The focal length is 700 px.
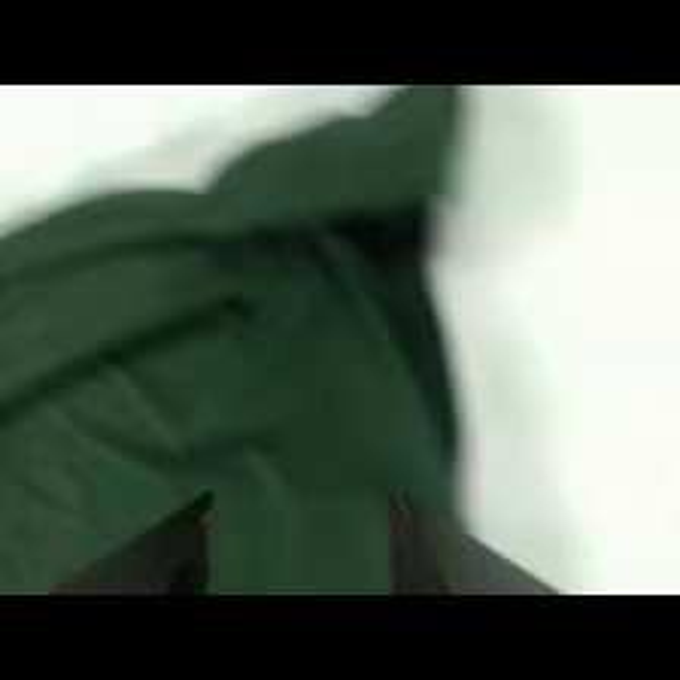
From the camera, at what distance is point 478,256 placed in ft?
0.875

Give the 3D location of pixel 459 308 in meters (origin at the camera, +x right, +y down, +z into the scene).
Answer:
(0.065, -0.028, 0.274)

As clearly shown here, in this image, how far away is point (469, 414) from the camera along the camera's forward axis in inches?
11.00

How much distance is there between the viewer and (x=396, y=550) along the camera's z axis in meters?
0.184

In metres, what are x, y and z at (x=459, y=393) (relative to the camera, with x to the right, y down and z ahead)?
(0.066, 0.006, 0.279)

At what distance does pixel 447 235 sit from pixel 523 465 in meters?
0.095

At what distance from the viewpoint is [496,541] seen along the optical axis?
28.1cm

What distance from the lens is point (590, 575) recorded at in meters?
0.263

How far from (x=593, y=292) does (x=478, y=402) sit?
0.196 ft

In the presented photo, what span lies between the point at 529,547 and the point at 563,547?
1.3 cm

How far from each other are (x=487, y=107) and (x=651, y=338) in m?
0.102

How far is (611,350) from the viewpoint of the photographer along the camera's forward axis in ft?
0.809

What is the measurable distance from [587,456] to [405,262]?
4.01 inches

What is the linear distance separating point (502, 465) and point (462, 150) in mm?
123

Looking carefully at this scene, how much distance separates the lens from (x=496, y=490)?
279 millimetres

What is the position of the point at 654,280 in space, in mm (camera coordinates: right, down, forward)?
(120, -33, 234)

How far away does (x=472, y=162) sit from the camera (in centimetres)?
26.3

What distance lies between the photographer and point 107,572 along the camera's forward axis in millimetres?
139
